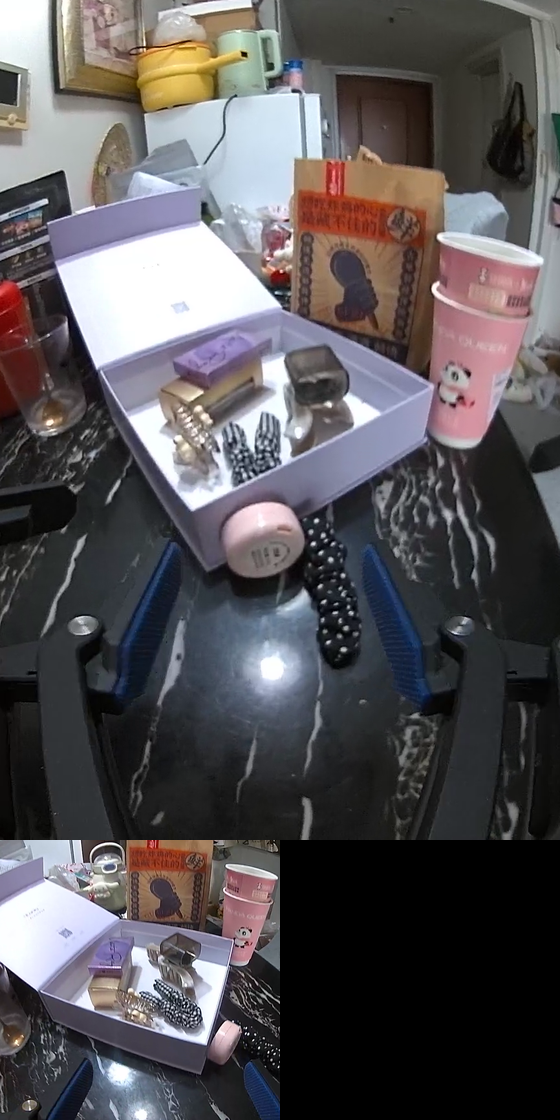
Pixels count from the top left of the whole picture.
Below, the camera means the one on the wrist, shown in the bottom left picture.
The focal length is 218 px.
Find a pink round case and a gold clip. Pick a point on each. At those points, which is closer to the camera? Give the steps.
Pink round case: at (226, 1041), depth ~ 21.8 cm
Gold clip: at (134, 1007), depth ~ 26.4 cm
Comparison: 21.8 < 26.4
Closer to the camera: pink round case
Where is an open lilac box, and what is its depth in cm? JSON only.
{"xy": [132, 1036], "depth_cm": 23.3}
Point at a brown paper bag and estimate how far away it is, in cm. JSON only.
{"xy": [168, 878], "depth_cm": 34.5}
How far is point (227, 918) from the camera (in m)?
0.34
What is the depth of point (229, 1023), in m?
0.23
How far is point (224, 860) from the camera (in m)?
1.82
